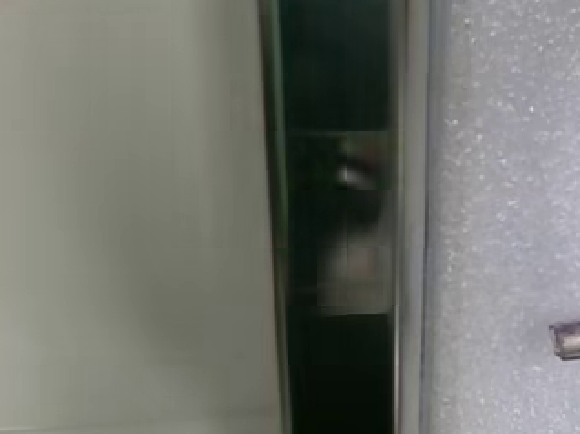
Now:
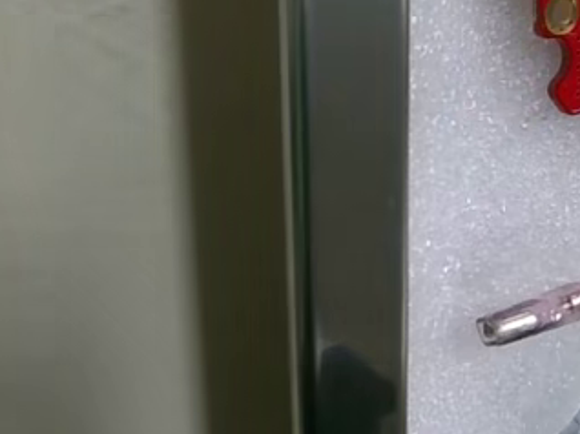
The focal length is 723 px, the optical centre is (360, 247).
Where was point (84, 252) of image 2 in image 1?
out of view
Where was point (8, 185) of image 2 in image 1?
out of view
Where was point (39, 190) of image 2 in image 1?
out of view
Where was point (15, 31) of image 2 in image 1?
out of view
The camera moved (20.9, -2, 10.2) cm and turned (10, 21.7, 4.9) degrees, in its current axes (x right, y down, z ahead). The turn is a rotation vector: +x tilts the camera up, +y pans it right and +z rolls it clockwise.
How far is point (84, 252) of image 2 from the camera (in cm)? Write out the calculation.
Same point in image 1: out of view, so can't triangulate
Depth by eye: about 9.3 cm
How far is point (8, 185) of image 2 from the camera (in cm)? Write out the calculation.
Same point in image 1: out of view, so can't triangulate
Depth by eye: about 8.7 cm
